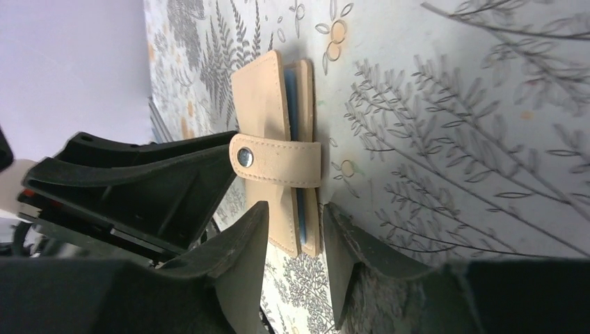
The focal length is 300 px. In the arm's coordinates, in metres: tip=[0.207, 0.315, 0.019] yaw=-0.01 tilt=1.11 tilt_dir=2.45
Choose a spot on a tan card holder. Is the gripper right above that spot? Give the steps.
Tan card holder: pixel (277, 163)
Where the gripper would land: (296, 207)
Error right in the picture ≈ -0.005 m
Error up in the picture ≈ 0.023 m
Picture right, in the arm's axes = (cos(yaw), sin(yaw)) = (cos(-0.01), sin(-0.01)) = (1.000, -0.010)
Picture up, in the arm's axes = (-sin(yaw), cos(yaw)) = (0.010, 1.000)
Move = error right × picture right + error up × picture up = -0.005 × (1.000, -0.010) + 0.023 × (0.010, 1.000) = (-0.005, 0.023) m
Goal = tip + move = (0.207, 0.315) + (-0.005, 0.023) = (0.202, 0.338) m
Length of the move = √((-0.005)² + 0.023²) = 0.024 m
Lined up (within 0.02 m)? 0.024 ≥ 0.02, so no
